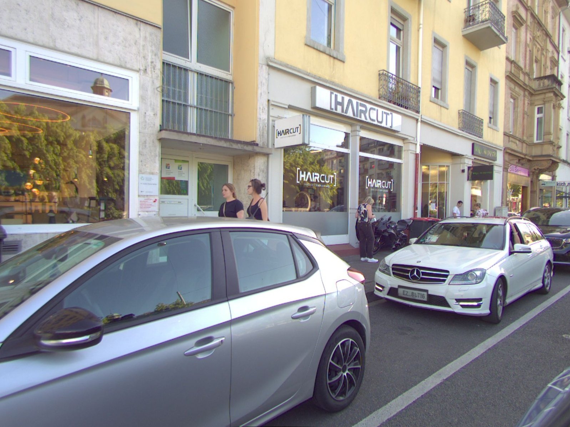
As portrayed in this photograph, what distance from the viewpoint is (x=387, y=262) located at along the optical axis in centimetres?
577

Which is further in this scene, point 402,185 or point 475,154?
point 475,154

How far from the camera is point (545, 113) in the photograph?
21365 millimetres

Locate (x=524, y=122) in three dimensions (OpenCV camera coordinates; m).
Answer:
(13.57, -5.01, 20.44)

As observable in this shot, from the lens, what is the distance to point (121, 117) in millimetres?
6814

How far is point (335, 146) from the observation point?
32.0 ft

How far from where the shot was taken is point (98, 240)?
1.87 metres

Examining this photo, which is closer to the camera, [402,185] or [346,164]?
[346,164]

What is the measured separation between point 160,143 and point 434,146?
42.1 ft

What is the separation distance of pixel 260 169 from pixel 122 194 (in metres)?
2.85

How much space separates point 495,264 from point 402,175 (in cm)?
767

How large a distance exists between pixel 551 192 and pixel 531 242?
81.4ft

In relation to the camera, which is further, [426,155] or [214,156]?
[426,155]

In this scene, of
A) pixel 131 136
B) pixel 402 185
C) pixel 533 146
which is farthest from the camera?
pixel 533 146

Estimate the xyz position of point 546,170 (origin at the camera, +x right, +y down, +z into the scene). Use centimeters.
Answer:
(1649, -264, 2284)

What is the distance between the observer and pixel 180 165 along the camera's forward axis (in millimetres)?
7400

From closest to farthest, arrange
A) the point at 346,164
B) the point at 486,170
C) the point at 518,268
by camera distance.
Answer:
the point at 518,268 < the point at 346,164 < the point at 486,170

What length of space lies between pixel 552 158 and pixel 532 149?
110cm

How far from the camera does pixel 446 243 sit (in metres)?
5.89

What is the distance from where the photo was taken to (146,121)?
6013mm

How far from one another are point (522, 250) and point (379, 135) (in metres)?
6.14

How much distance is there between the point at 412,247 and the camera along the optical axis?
5926mm

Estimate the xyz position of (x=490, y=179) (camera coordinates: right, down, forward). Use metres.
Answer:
(10.23, -1.66, 17.96)
